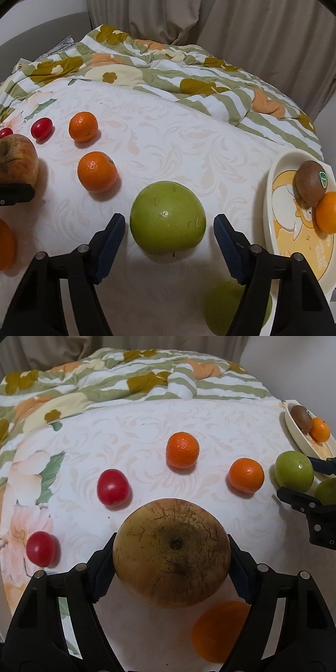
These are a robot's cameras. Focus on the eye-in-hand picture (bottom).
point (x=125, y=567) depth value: 8 cm
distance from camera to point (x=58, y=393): 44 cm
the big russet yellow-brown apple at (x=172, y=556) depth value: 7 cm
